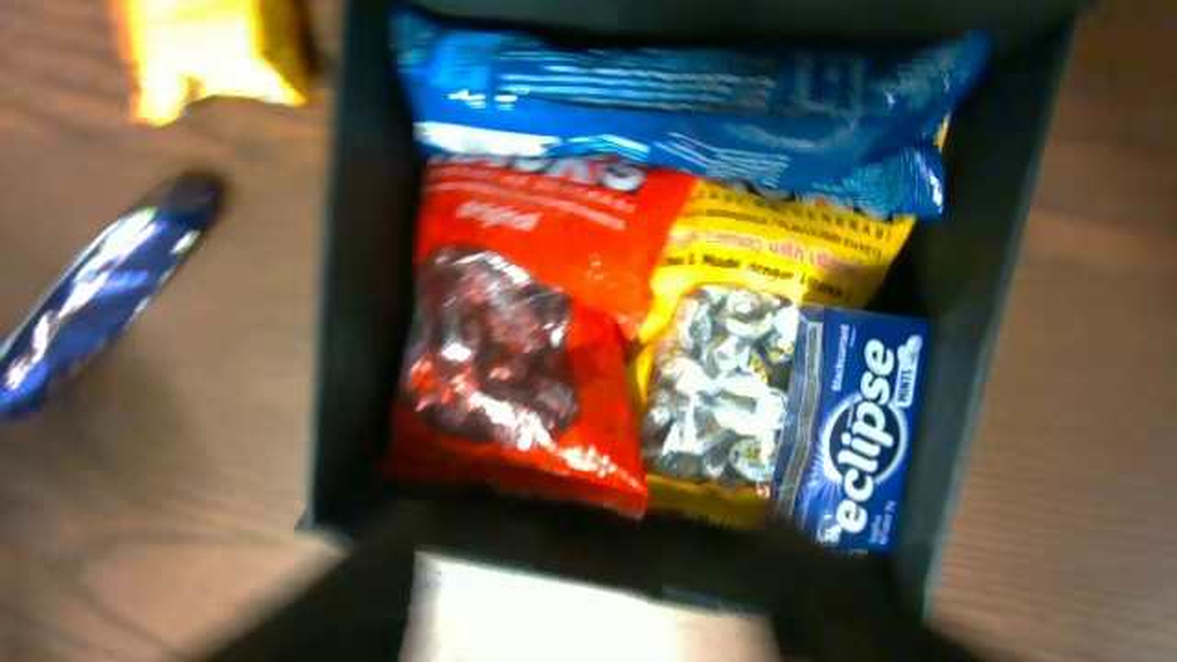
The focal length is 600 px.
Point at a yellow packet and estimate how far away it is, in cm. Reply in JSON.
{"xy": [206, 46], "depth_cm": 22.1}
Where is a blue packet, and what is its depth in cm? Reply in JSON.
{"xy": [124, 265], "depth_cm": 24.3}
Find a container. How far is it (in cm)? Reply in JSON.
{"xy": [664, 558], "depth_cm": 20.1}
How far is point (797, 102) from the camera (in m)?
0.175
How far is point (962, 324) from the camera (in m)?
0.173
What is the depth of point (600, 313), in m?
0.223
